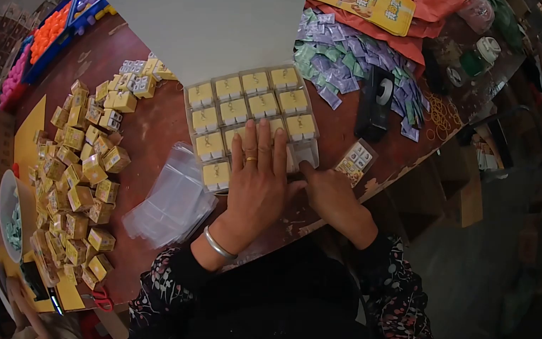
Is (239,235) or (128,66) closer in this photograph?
(239,235)

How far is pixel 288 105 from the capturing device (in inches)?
14.05

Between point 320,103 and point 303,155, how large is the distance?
0.122m

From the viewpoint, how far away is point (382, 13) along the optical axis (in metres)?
0.387

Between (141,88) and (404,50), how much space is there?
0.629 metres

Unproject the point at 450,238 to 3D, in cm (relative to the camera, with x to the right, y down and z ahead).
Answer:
(92.3, 36.7, 79.0)

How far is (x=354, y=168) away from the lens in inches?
14.87

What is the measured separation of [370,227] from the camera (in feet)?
1.030

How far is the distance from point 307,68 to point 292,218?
0.326m

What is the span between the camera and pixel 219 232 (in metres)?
0.278

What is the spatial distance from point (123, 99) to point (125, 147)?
0.112 metres

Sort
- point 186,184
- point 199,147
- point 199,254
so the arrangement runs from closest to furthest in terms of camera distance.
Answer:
point 199,254 → point 199,147 → point 186,184

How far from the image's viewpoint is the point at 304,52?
44.1cm

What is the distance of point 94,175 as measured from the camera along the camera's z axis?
348 mm

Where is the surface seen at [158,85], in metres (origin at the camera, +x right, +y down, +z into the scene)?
(-0.267, -0.197, 0.440)

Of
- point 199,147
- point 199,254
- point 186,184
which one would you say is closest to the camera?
point 199,254

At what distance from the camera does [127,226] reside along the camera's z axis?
378 mm

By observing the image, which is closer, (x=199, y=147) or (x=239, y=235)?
(x=239, y=235)

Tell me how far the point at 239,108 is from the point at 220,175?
0.385 ft

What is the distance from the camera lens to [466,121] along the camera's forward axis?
0.437m

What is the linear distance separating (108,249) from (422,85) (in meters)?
0.884

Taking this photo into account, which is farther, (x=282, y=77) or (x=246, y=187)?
(x=282, y=77)

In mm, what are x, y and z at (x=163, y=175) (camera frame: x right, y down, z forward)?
(-213, 13, 395)
